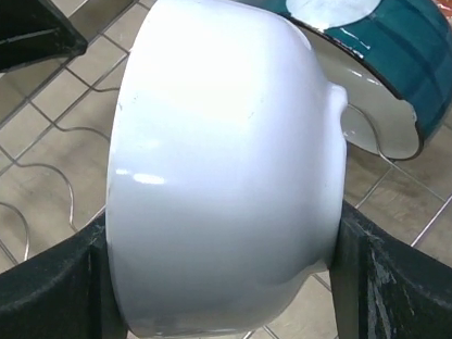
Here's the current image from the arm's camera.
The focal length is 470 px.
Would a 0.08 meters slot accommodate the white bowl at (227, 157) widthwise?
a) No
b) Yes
b)

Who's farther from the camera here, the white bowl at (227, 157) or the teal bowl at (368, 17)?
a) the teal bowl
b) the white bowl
a)

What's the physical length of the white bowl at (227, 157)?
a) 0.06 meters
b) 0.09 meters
b)

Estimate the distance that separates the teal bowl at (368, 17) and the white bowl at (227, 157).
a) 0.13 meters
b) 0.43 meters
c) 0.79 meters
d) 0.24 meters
a)

